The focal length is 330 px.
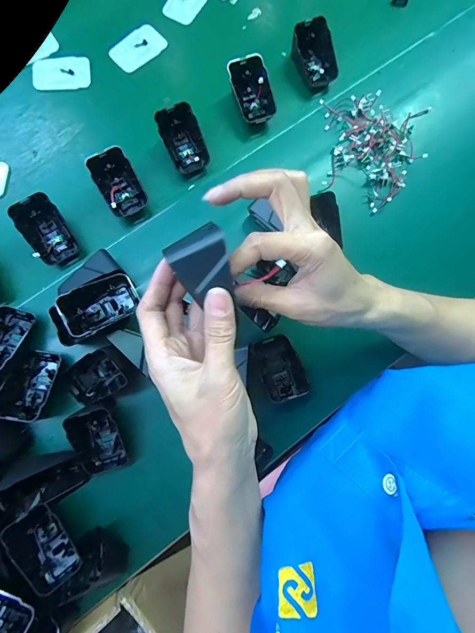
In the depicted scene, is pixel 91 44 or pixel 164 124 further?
pixel 91 44

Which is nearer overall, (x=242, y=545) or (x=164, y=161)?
(x=242, y=545)

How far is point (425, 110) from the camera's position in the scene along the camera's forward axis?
41.4 centimetres

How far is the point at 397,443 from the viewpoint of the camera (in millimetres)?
199

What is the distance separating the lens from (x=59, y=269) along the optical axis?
15.16 inches

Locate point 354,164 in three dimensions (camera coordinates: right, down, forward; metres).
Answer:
(0.144, -0.186, 0.402)

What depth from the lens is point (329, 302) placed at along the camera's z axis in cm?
23.2

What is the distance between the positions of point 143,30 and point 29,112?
0.183 metres

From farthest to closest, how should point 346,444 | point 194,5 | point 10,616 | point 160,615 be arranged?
point 194,5 > point 160,615 > point 10,616 > point 346,444

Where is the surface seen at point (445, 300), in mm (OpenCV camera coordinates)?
(191, -15, 300)

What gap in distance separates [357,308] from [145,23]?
18.72 inches

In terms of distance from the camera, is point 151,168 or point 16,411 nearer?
point 16,411

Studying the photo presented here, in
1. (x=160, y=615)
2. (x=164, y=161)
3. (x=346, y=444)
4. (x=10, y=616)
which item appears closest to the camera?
(x=346, y=444)

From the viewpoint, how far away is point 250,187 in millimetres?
218

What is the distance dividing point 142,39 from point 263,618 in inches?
24.00

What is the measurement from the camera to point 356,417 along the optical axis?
0.239 m

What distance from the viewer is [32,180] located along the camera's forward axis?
39.4 cm

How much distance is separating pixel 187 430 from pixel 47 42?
1.735 ft

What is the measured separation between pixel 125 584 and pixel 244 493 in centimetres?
21.4

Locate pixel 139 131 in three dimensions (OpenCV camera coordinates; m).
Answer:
(-0.124, -0.233, 0.413)

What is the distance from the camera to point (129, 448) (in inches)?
12.92

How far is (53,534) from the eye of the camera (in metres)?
0.316

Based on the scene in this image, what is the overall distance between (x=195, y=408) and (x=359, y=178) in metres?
0.351
